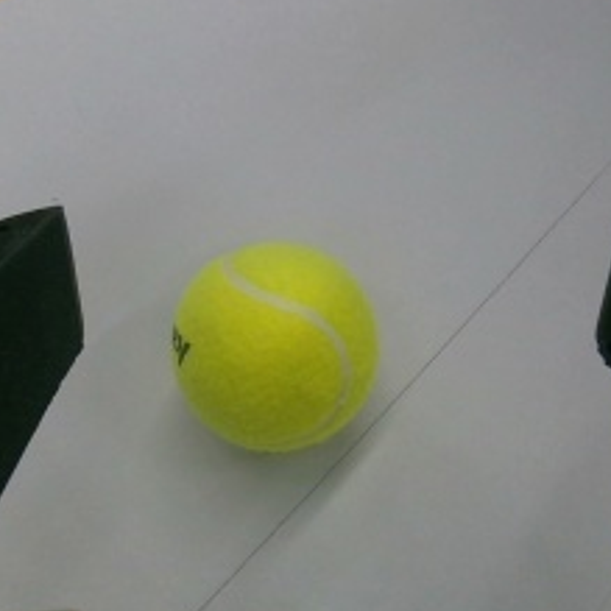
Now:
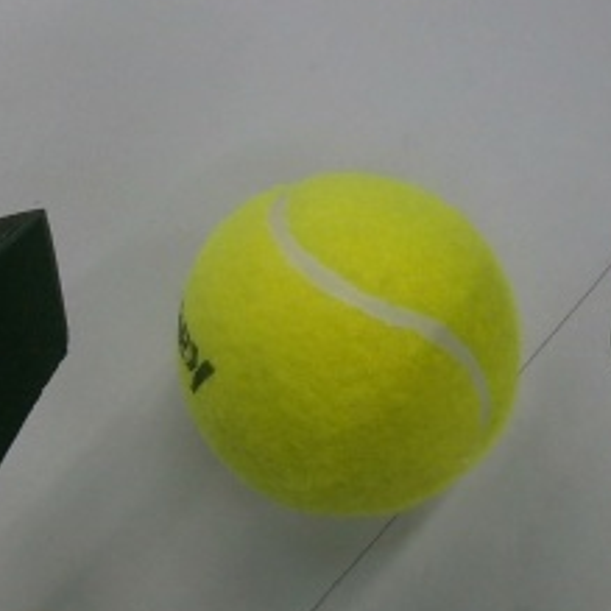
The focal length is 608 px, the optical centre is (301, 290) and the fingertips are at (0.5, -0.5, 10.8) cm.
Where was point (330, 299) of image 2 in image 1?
[251, 298]
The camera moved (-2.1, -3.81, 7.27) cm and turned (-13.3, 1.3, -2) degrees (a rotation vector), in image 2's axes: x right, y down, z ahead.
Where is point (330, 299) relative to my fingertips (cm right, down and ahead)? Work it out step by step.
Same point in image 1: (251, 298)
Lens distortion: small
Without the rotation = (251, 298) rotated by (13.3, -1.3, 2) degrees = (238, 153)
Parallax in y = 153 − 299 = -146 px
Pixels from centre = 153 − 290 = -137 px
Depth = (focal length × move down − pixels from centre × move ahead) ÷ parallax = (608 × (-3.81) − (-137) × 7.27) ÷ (-146) = (-2316.48 − (-995.99)) ÷ (-146) = -1320.49 ÷ (-146) = 9.0 cm
Right of the camera = (x − centre x) × depth ÷ focal length = (330 − 301) × 9.0 ÷ 608 = 0.4 cm
Down from the camera = (y − centre y) × depth ÷ focal length = (299 − 290) × 9.0 ÷ 608 = 0.1 cm
Offset = (right, down, depth) − fingertips = (0.4, 0.1, 9.0) − (0.5, -0.5, 10.8) = (-0.1, 0.6, -1.8) cm
Between the fingers? yes
